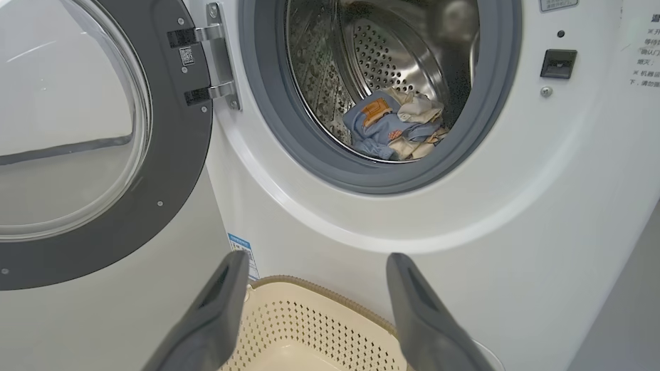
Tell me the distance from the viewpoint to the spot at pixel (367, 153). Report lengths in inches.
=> 20.3 inches
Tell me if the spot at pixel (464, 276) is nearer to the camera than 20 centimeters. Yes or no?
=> no
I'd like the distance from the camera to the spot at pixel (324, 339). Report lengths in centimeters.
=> 53.8 centimeters
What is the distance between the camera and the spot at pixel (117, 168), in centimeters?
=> 40.8 centimeters
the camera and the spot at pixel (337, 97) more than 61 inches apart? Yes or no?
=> no
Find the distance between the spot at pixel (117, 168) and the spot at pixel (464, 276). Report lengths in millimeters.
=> 427 millimeters
